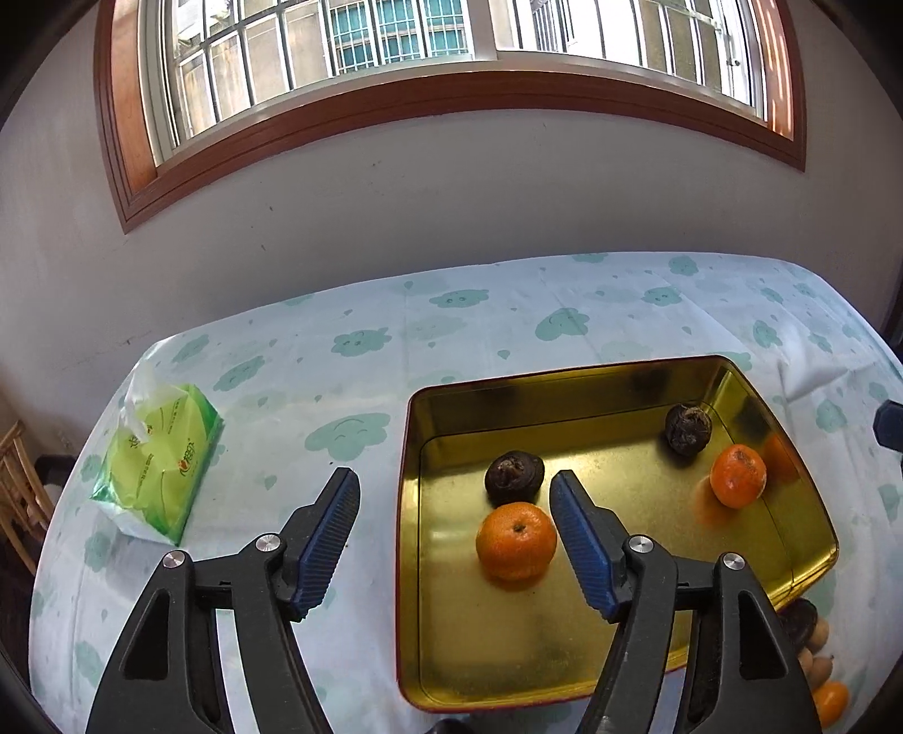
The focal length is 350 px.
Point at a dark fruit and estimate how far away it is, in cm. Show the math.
Pixel: (514, 476)
Endpoints: (484, 481), (544, 473)
Size in the image = sqrt((544 - 484)^2 + (481 - 473)^2) = 61 px
Physical size: about 3.5 cm
Distance from the camera = focal length * physical size / size in the image = 350 * 3.5 / 61 = 20.1 cm
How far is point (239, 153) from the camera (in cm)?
39.2
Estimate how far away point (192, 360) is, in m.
0.378
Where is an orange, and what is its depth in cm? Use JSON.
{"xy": [515, 541], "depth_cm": 15.1}
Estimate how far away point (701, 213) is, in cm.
49.5
